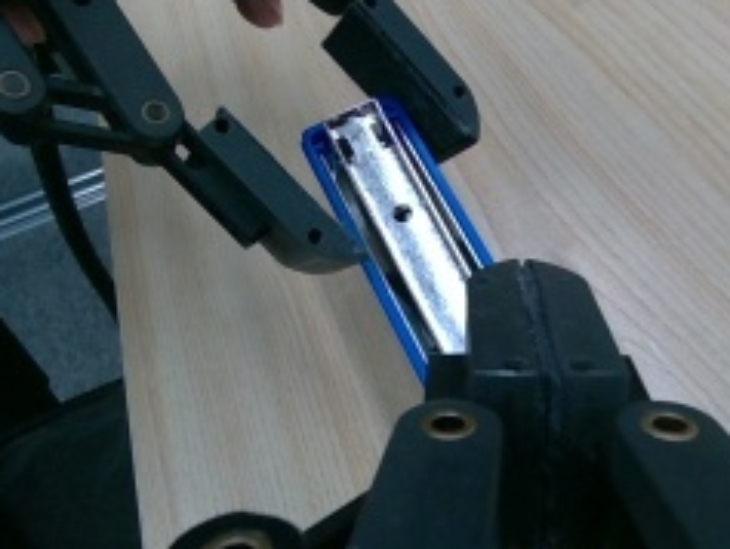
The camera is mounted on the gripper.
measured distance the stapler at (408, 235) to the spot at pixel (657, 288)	8 cm
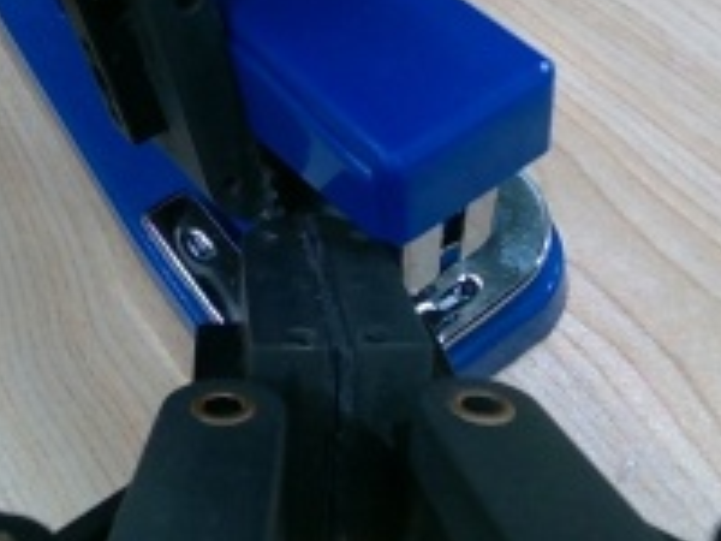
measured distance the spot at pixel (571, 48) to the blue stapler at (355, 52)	9 cm
